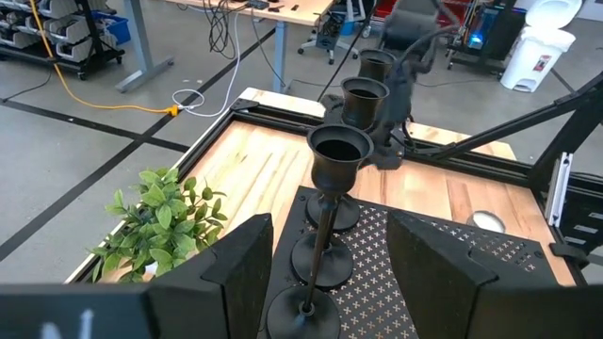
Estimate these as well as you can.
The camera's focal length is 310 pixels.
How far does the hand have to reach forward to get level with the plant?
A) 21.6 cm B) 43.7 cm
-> A
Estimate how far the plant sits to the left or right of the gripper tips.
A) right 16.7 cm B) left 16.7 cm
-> B
